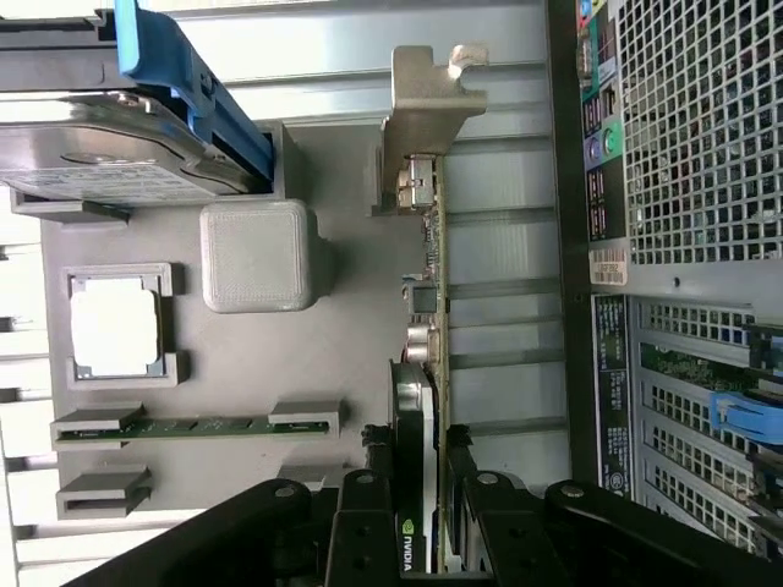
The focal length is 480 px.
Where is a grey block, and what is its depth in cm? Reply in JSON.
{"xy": [255, 253], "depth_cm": 12.2}
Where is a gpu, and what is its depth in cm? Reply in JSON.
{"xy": [421, 307], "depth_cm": 15.7}
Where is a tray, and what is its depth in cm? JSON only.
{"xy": [343, 368], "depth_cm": 26.8}
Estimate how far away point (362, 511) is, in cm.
9.1
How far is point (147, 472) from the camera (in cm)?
26.6
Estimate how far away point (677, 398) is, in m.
0.219
